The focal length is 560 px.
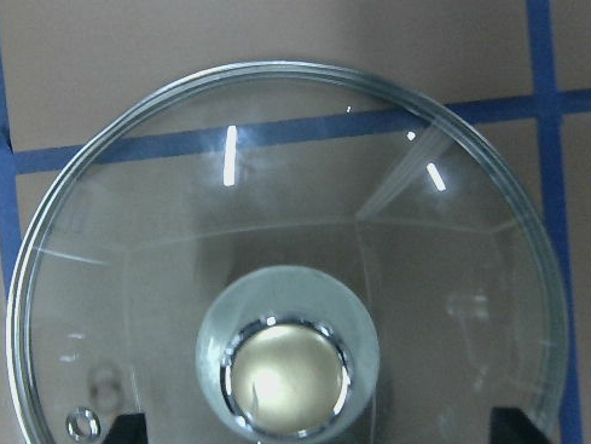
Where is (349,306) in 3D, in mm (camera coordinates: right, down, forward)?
(20, 31, 205)

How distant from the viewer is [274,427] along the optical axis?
0.182m

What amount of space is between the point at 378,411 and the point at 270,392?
0.084m

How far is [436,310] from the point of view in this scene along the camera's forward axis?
0.807ft

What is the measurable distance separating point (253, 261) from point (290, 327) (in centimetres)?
6.4

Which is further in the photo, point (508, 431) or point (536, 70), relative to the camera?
point (536, 70)

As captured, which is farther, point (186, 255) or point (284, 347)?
point (186, 255)

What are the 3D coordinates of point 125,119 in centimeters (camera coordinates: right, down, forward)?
(-7.2, -4.3, 23.3)

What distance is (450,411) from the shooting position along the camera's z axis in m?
0.249

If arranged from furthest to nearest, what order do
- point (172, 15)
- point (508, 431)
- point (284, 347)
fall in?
point (172, 15)
point (284, 347)
point (508, 431)

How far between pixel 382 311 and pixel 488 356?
0.051 metres

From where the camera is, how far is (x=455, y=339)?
0.810 feet

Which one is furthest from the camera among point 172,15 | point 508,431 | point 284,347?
point 172,15

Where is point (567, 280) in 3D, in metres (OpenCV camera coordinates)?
(0.118, 0.025, 0.247)

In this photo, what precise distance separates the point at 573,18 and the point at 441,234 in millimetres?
107

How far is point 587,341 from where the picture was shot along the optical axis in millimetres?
249

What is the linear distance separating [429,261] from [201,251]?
0.325 feet

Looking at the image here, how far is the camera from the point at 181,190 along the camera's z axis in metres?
0.239

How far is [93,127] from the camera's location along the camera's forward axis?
239 millimetres

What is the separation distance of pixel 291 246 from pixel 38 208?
0.109m

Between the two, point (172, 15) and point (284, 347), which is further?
point (172, 15)

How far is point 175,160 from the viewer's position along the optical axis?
0.238 meters

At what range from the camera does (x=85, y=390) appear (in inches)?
9.64
